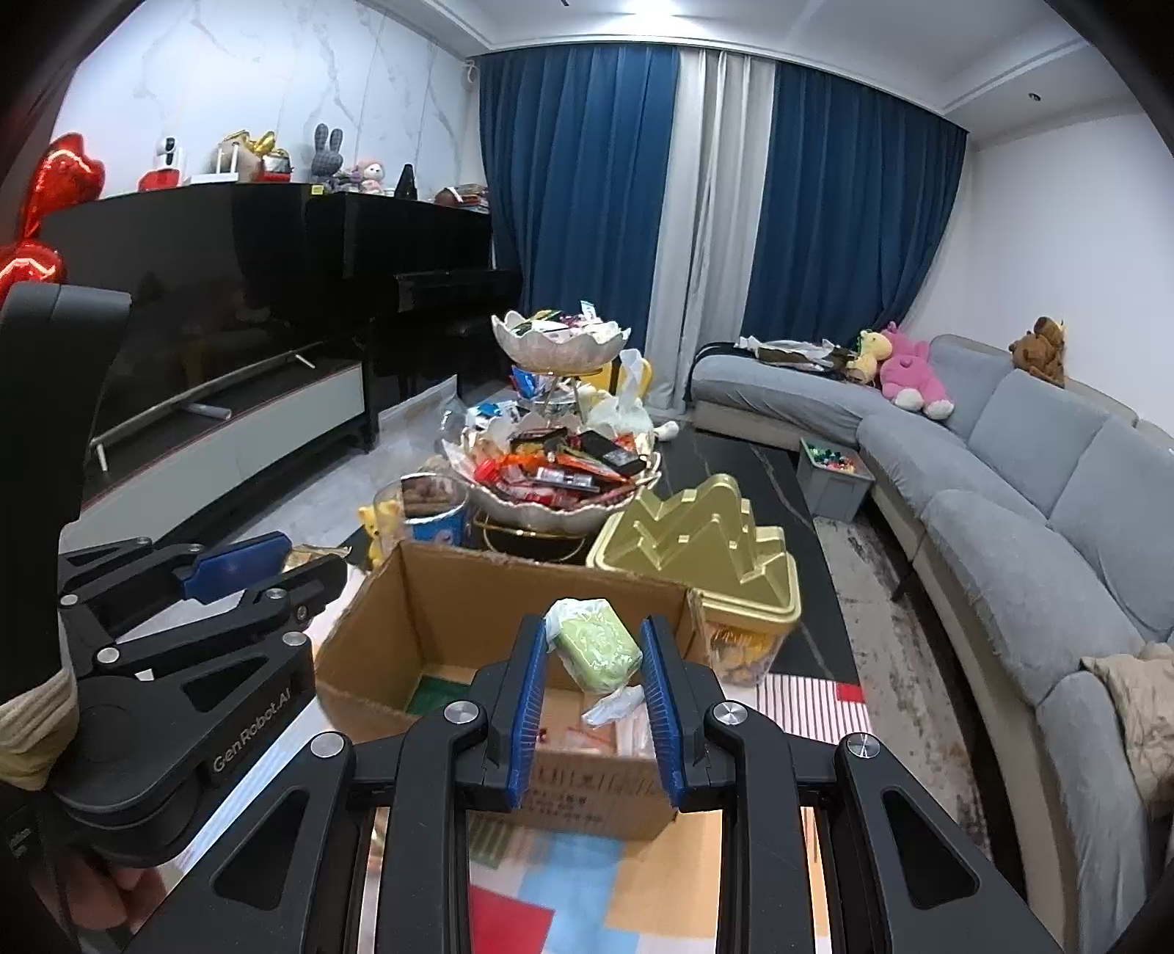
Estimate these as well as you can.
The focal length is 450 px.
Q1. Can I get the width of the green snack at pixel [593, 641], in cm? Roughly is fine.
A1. About 2 centimeters

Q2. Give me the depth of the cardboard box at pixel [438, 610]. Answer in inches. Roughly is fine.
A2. About 14 inches

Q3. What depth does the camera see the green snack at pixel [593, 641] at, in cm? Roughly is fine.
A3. About 12 centimeters

